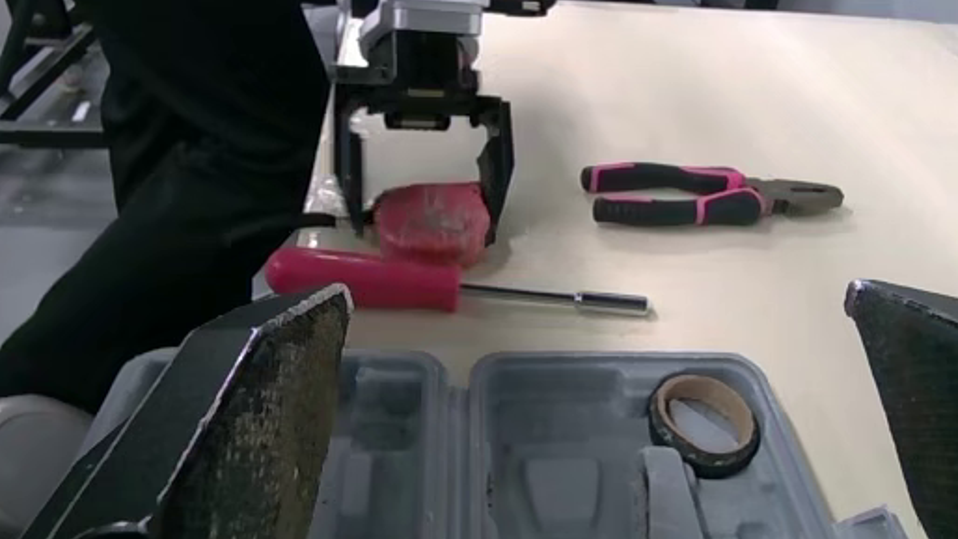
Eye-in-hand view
Prompt: If the robot picked up the pliers @ 735,198, which way would it have to carry it in the image to reach the tape roll @ 709,392, down or up?
A) up
B) down
Response: B

Prompt: Would the tape roll @ 709,392 turn out narrow enough for fingers spreading to 80 millimeters?
A) Yes
B) No
Response: A

